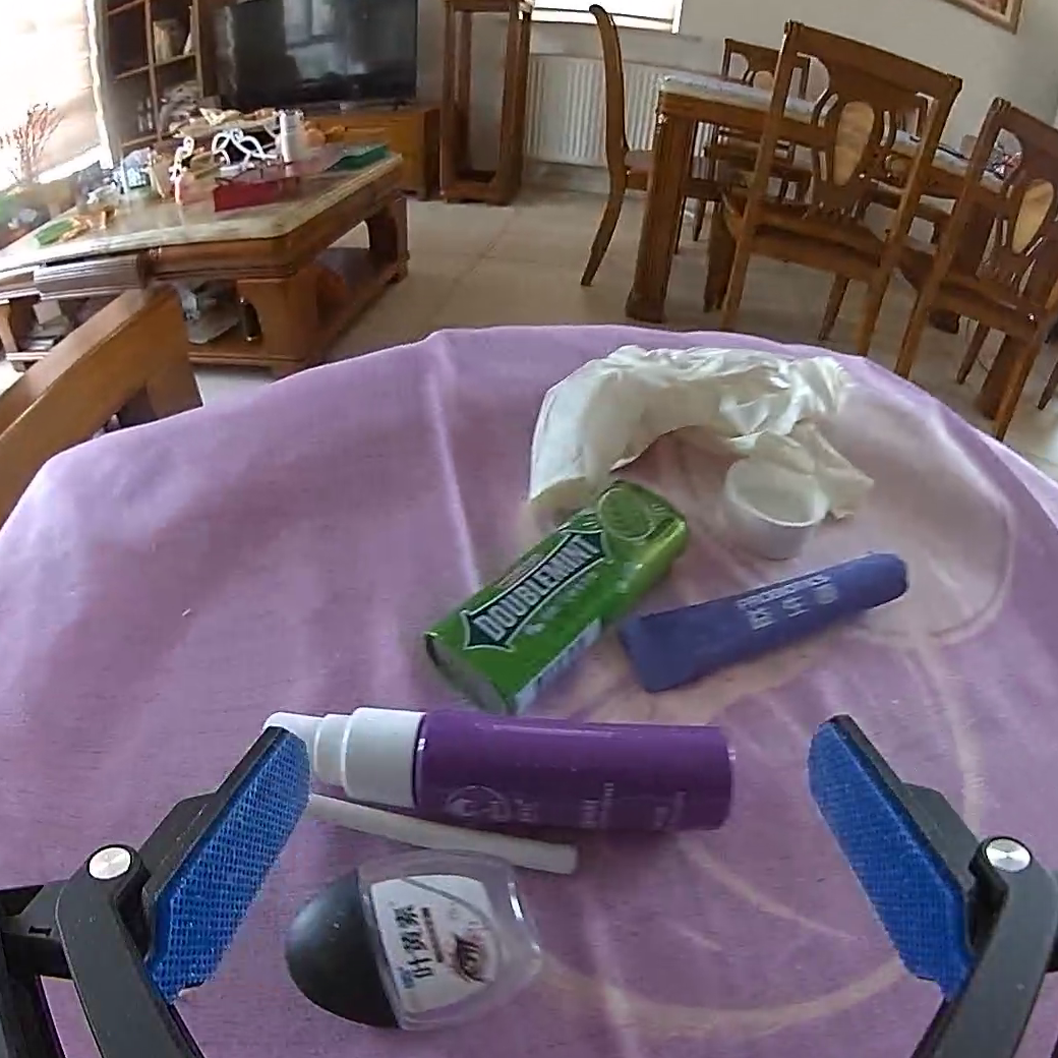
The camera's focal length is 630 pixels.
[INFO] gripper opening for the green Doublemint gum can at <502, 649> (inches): 1.2
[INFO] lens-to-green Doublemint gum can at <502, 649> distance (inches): 6.3
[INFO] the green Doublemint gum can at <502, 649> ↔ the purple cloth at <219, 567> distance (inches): 4.1
